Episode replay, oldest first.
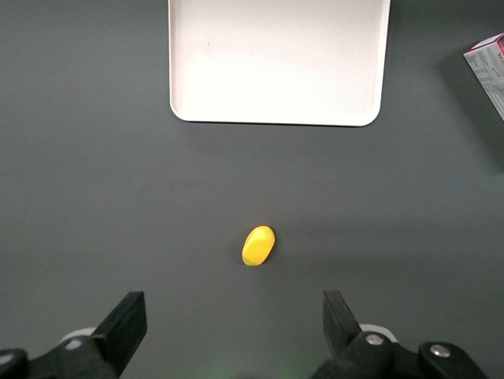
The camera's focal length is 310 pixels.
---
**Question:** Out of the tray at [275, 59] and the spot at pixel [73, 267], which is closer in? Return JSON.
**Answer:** {"estimate": "tray at [275, 59]"}

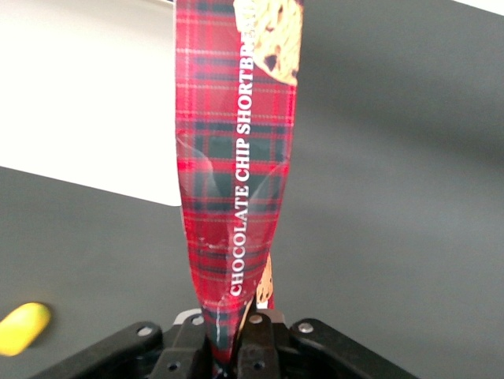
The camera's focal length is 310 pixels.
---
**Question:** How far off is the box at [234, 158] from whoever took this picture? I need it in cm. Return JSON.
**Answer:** {"estimate_cm": 8.4}

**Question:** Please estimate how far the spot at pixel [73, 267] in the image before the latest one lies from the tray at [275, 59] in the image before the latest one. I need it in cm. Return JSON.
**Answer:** {"estimate_cm": 58.0}

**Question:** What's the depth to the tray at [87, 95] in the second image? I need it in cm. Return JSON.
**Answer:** {"estimate_cm": 40.7}

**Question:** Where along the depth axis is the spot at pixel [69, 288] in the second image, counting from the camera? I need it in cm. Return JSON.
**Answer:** {"estimate_cm": 44.9}

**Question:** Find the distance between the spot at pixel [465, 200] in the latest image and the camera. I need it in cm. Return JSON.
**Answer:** {"estimate_cm": 47.7}

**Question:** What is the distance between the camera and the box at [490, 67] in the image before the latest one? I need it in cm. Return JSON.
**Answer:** {"estimate_cm": 48.8}

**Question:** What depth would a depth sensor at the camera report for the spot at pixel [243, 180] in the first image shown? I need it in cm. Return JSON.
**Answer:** {"estimate_cm": 58.4}

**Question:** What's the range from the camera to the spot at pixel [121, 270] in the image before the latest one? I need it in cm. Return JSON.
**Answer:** {"estimate_cm": 63.2}

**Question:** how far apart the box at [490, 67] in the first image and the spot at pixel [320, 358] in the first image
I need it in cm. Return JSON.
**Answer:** {"estimate_cm": 62.0}

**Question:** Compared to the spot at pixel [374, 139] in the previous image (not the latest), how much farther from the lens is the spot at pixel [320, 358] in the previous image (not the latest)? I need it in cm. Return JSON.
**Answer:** {"estimate_cm": 8.7}

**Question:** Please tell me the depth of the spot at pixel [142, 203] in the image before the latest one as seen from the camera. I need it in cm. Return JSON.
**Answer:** {"estimate_cm": 60.2}

